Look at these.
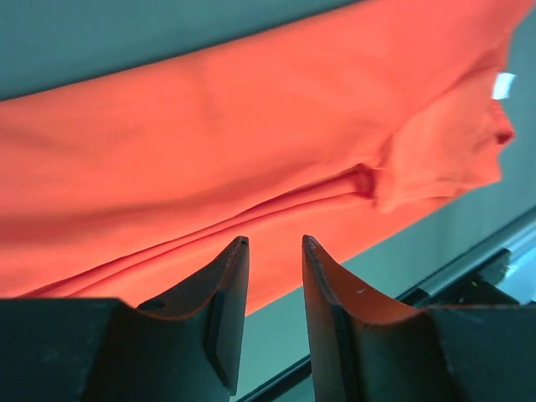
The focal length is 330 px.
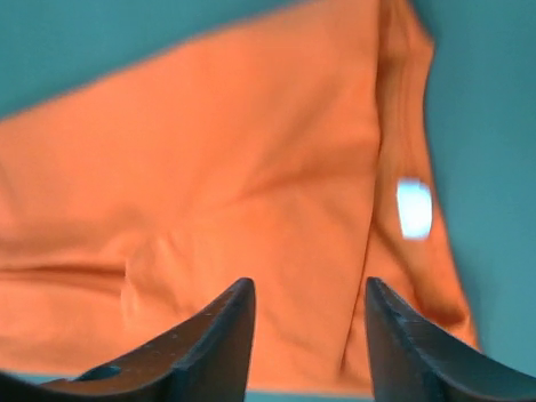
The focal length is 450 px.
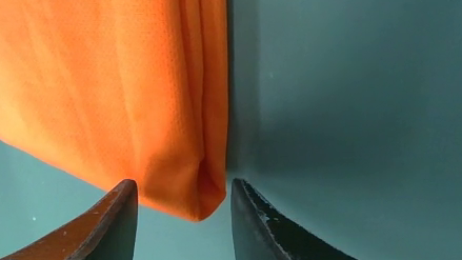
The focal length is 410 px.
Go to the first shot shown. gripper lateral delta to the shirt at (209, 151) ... left: 43 millimetres
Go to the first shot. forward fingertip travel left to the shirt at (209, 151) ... 84 millimetres
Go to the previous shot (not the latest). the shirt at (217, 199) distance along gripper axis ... 104 millimetres
